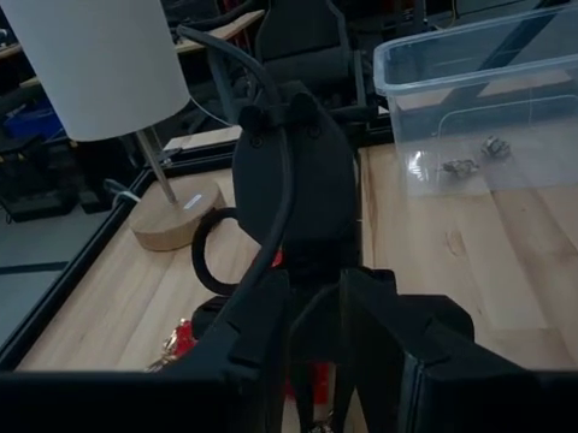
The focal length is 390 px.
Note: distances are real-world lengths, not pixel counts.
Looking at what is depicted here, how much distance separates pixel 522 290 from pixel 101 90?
0.45 meters

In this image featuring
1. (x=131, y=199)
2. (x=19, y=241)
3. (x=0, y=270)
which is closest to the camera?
(x=131, y=199)

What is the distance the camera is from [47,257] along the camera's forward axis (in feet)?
7.36

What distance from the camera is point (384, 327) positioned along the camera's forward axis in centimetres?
7.2

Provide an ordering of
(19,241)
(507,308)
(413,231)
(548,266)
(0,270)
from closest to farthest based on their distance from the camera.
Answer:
(507,308)
(548,266)
(413,231)
(0,270)
(19,241)

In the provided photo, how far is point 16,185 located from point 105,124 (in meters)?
2.76

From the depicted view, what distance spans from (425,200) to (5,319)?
7.129ft

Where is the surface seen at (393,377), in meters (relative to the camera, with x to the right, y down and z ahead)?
(0.018, 0.029, 0.069)

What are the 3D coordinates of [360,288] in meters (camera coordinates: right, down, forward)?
(0.016, 0.017, 0.091)

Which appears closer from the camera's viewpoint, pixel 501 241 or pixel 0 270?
pixel 501 241

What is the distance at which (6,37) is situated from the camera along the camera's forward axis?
3.24m

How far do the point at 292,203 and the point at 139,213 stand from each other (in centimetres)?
44.5

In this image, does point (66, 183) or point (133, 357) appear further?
point (66, 183)

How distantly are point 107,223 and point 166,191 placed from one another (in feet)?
0.42

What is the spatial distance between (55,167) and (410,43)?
103.77 inches

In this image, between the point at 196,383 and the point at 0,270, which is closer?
the point at 196,383

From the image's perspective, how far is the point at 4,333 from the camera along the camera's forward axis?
1780mm

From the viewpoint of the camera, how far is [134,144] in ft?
7.97

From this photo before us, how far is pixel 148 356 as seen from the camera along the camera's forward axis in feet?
1.25

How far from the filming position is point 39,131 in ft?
8.96

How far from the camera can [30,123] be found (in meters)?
2.80

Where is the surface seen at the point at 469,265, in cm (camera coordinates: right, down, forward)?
(17.5, 4.8, 38.5)

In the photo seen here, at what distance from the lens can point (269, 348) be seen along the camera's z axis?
64mm
